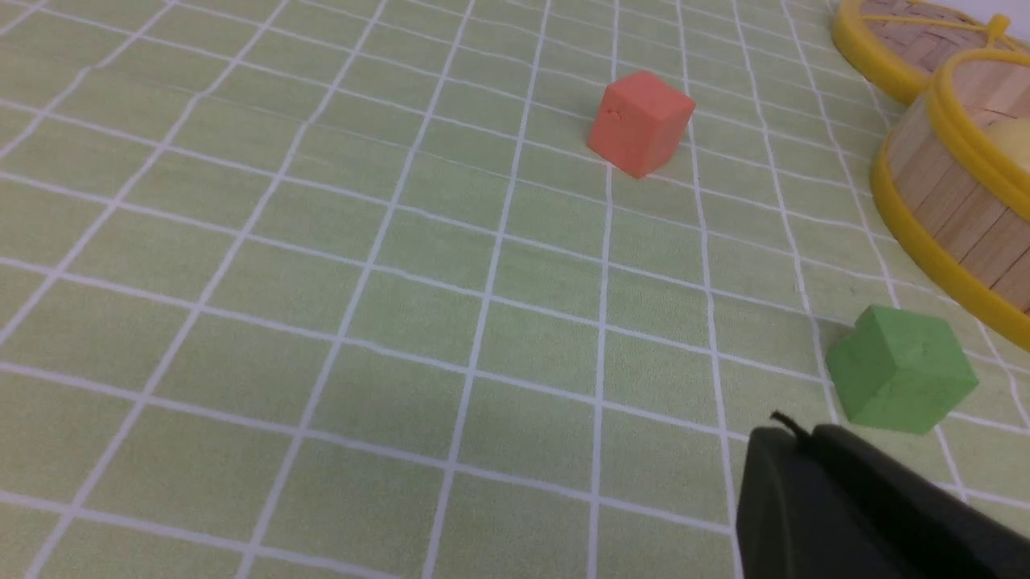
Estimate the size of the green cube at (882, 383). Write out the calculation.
Real size ≈ 5.5 cm
Opposite edges: (847, 416), (948, 323)
Size in pixels = √((948 - 847)² + (416 - 323)²) = 137 px
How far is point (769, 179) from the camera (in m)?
0.40
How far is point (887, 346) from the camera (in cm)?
27.4
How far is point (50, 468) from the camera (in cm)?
20.1
